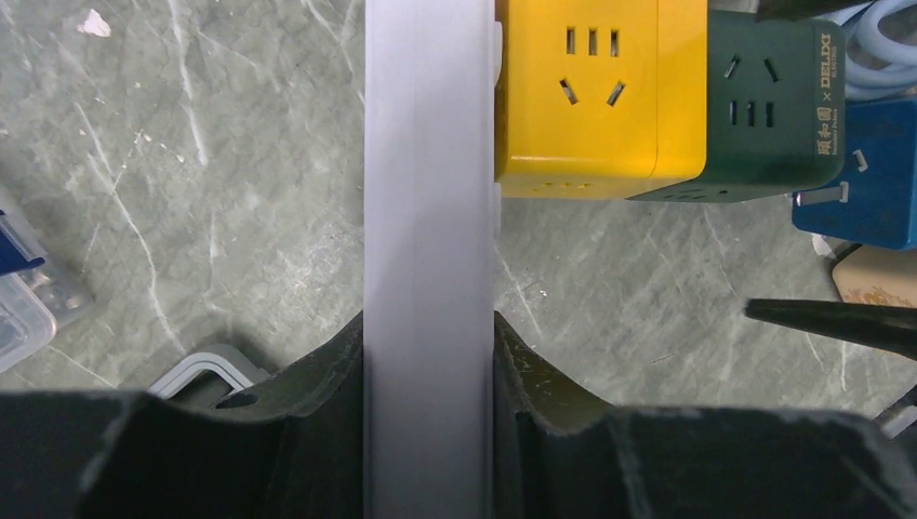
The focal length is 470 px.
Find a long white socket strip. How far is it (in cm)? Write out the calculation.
Location: (428, 285)
Opposite edges: (364, 259), (492, 259)
Span in pixels = 492 - 364 = 128 px
Actual span: about 2.9 cm
Depth = focal length * actual span / span in pixels = 470 * 2.9 / 128 = 10.6 cm
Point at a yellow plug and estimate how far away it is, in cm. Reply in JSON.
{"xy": [602, 75], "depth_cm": 13.0}
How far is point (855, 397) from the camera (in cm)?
27.3
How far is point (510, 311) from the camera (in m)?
0.243
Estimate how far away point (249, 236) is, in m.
0.223
